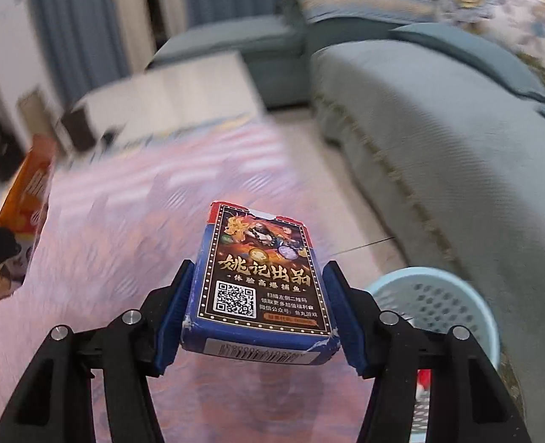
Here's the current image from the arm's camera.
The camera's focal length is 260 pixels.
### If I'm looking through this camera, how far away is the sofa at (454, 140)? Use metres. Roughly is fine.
Approximately 0.36 m.

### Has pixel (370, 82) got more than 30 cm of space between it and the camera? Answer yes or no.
yes

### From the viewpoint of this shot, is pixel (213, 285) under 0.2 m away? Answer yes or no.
yes

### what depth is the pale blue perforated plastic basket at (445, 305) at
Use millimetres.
Estimated at 365 mm.

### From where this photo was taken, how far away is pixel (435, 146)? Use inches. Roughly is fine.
Roughly 16 in from the viewpoint.

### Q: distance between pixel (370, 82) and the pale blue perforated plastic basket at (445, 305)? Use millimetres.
That's roughly 545 mm.

